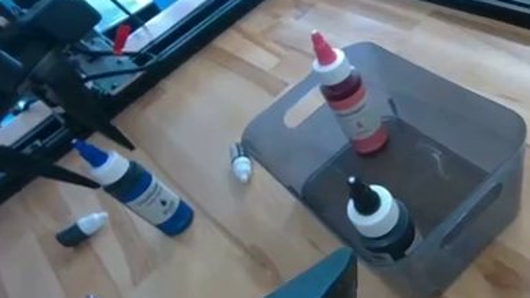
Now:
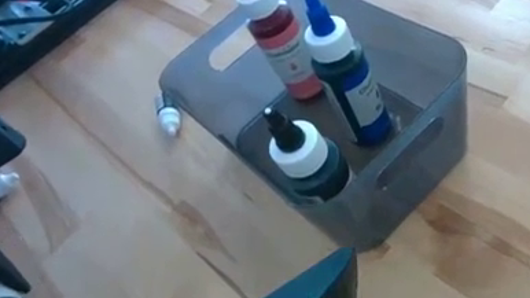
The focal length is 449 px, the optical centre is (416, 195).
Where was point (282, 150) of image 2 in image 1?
[359, 212]
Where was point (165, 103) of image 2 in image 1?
[239, 153]
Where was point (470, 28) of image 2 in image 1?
[523, 88]
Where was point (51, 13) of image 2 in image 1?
[139, 66]
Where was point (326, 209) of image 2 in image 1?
[395, 267]
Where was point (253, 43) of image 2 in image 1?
[323, 103]
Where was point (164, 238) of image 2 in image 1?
[235, 279]
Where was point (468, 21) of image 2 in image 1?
[522, 82]
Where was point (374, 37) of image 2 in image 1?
[435, 101]
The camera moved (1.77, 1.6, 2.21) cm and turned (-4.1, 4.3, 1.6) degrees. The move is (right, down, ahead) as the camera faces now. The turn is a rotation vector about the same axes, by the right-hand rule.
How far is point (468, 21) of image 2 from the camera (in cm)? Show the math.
Same point in image 1: (522, 82)
Lens distortion: small
Corrected for the turn = (522, 82) rotated by (4.1, -4.3, -1.6) degrees = (485, 47)
Shift in y = 47 - 21 = 26 px
Pixels from centre = 47 - 195 = -148 px
Depth = (focal length * move down - pixels from centre * move ahead) / shift = (449 * 1.6 - (-148) * 2.21) / 26 = (718.4 - (-327.08)) / 26 = 1045.48 / 26 = 40.2 cm
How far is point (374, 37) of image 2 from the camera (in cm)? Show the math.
Same point in image 1: (435, 101)
Lens distortion: small
Corrected for the turn = (435, 101) rotated by (4.1, -4.3, -1.6) degrees = (398, 67)
Shift in y = 67 - 37 = 30 px
Pixels from centre = 67 - 195 = -128 px
Depth = (focal length * move down - pixels from centre * move ahead) / shift = (449 * 1.6 - (-128) * 2.21) / 30 = (718.4 - (-282.88)) / 30 = 1001.28 / 30 = 33.4 cm
